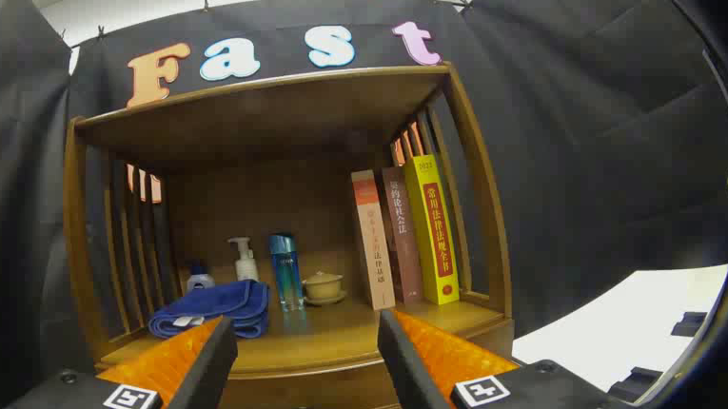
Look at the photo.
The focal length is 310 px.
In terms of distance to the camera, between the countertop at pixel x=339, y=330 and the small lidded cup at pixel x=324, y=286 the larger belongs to the small lidded cup.
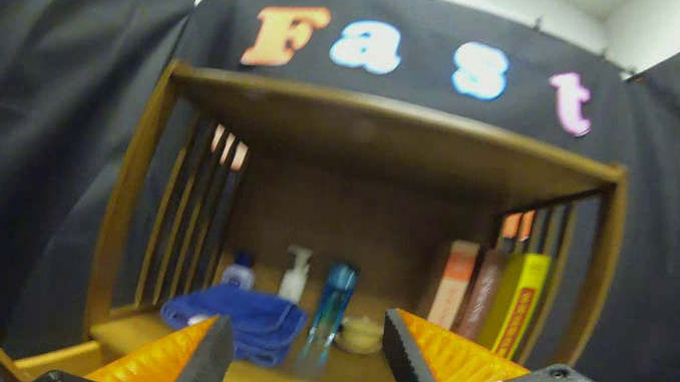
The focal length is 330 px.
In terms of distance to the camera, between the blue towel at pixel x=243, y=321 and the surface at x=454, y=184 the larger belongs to the surface at x=454, y=184.
